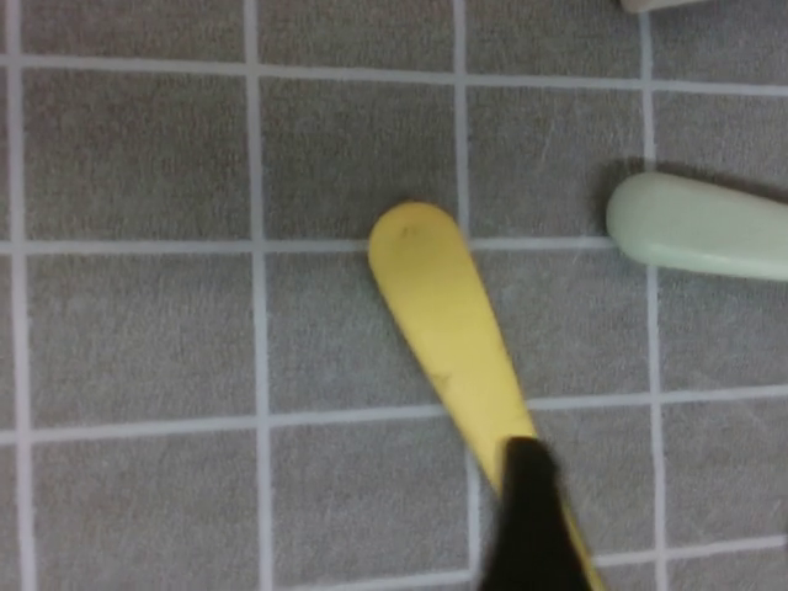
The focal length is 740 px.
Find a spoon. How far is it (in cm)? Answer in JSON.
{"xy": [702, 228], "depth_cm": 19.8}
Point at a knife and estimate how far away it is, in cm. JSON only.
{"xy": [432, 296], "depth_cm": 17.6}
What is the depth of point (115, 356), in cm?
17.1
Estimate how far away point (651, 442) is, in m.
0.200
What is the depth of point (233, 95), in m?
0.181
